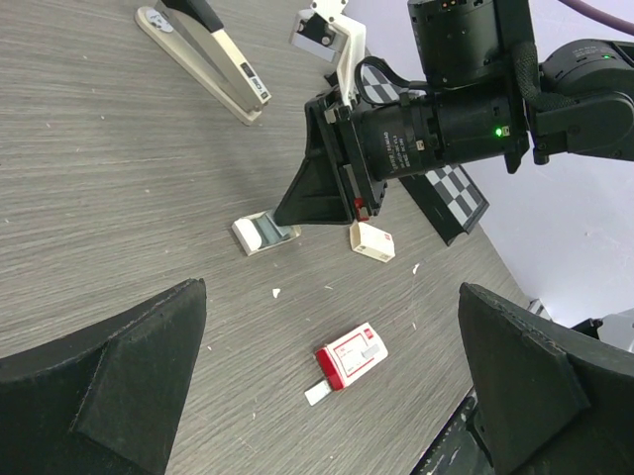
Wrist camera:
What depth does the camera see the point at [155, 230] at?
Around 13 inches
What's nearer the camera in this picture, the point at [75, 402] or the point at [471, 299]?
The point at [75, 402]
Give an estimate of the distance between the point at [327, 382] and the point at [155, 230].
Around 7 inches
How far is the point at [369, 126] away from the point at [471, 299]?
Around 8 inches
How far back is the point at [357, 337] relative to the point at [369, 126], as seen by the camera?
Around 3 inches
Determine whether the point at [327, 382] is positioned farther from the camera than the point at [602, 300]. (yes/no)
No
